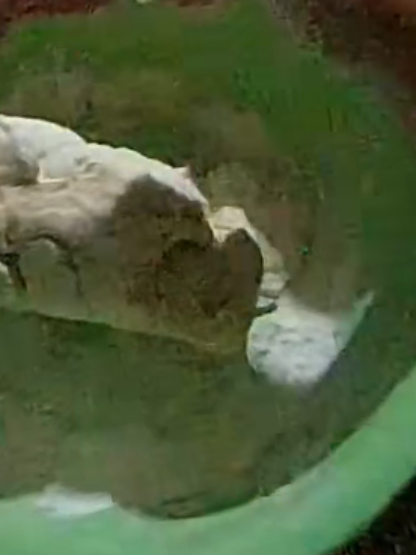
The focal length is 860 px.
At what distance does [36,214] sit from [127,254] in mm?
43

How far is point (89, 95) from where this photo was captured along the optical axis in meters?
0.46

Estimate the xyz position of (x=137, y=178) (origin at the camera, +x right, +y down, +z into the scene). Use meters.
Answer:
(-0.031, -0.043, 0.374)

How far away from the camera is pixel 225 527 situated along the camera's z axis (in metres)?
0.33

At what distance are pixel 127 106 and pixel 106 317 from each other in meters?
0.14

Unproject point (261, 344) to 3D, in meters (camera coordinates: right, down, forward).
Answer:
(0.026, 0.032, 0.431)

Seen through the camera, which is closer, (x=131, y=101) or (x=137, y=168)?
(x=137, y=168)

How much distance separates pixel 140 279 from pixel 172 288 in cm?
1.5

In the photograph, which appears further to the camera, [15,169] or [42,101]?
[42,101]

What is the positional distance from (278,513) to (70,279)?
130mm

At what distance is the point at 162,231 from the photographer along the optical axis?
378mm

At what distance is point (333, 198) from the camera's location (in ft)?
1.38

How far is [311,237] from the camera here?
0.43 metres

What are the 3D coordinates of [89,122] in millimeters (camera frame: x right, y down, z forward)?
(-65, -85, 464)

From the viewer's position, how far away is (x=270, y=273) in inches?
17.11

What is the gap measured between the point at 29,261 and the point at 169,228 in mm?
64

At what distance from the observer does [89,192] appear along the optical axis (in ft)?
1.21

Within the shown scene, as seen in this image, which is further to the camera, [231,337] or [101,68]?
[101,68]

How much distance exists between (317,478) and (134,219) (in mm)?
128

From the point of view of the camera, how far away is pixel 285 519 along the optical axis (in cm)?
33.3

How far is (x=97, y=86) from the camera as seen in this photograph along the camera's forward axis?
458 millimetres
